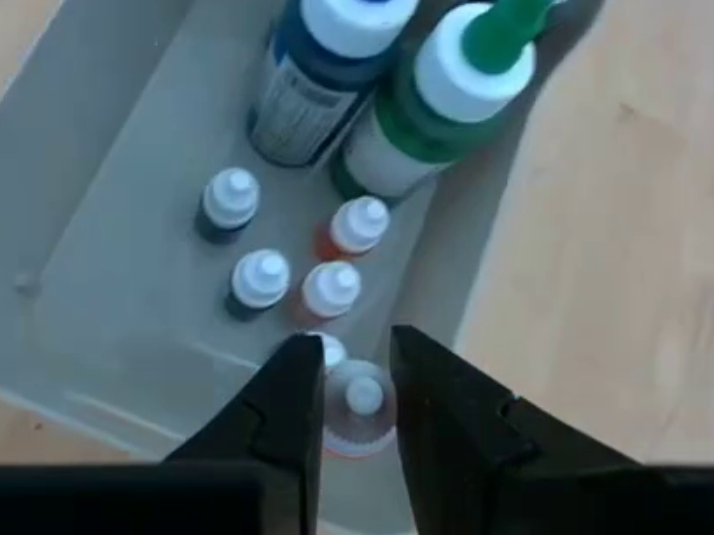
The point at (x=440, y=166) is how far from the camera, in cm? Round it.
roughly 18 cm
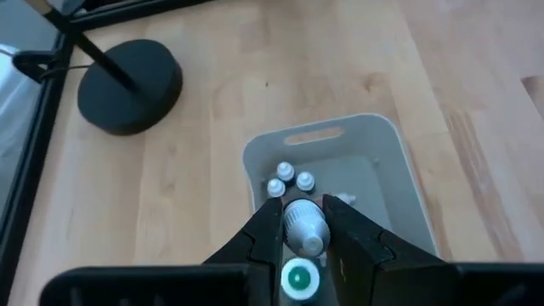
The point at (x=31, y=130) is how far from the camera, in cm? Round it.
roughly 40 cm
